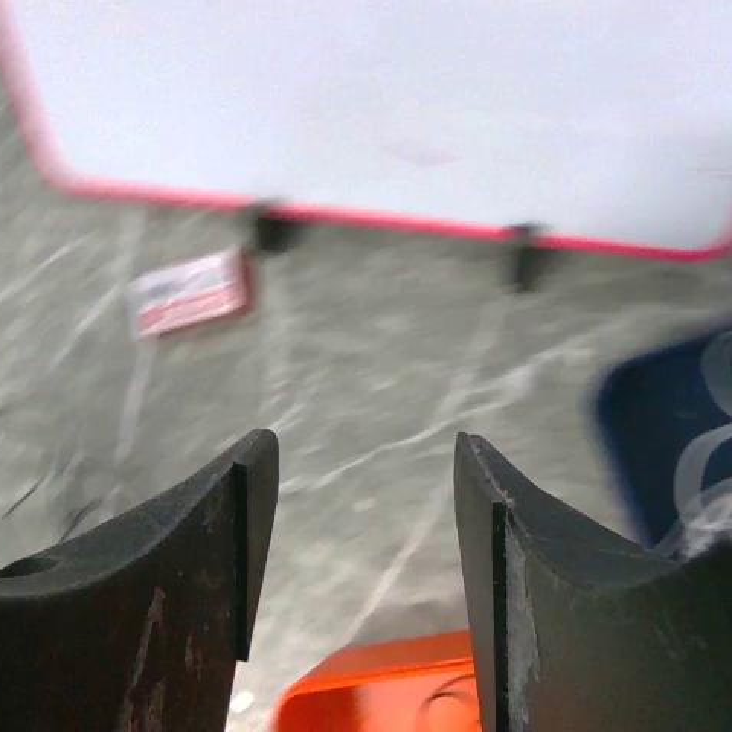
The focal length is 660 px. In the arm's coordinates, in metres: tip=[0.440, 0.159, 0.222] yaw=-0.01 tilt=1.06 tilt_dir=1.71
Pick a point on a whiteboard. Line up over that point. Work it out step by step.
Whiteboard: at (467, 118)
Where the gripper would land: (489, 464)
Offset right in the image ~ 0.003 m
Offset up in the image ~ 0.158 m
Image right, in the arm's axes = (cos(yaw), sin(yaw)) = (cos(-0.01), sin(-0.01)) = (1.000, -0.010)
Image up, in the arm's axes = (-sin(yaw), cos(yaw)) = (0.010, 1.000)
Move = offset right * image right + offset up * image up = 0.003 * (1.000, -0.010) + 0.158 * (0.010, 1.000) = (0.005, 0.158) m
Goal = tip + move = (0.440, 0.159) + (0.005, 0.158) = (0.445, 0.317) m
Distance to move = sqrt(0.005**2 + 0.158**2) = 0.158 m
Lined up before moving (within 0.02 m)? 0.158 >= 0.02, so no
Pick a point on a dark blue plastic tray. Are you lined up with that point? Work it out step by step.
Dark blue plastic tray: at (656, 410)
Where the gripper would land: (489, 464)
Offset right in the image ~ 0.085 m
Offset up in the image ~ 0.027 m
Image right, in the arm's axes = (cos(yaw), sin(yaw)) = (cos(-0.01), sin(-0.01)) = (1.000, -0.010)
Image up, in the arm's axes = (-sin(yaw), cos(yaw)) = (0.010, 1.000)
Move = offset right * image right + offset up * image up = 0.085 * (1.000, -0.010) + 0.027 * (0.010, 1.000) = (0.085, 0.026) m
Goal = tip + move = (0.440, 0.159) + (0.085, 0.026) = (0.525, 0.185) m
Distance to move = sqrt(0.085**2 + 0.026**2) = 0.089 m
Lined up (within 0.02 m)? 0.089 >= 0.02, so no
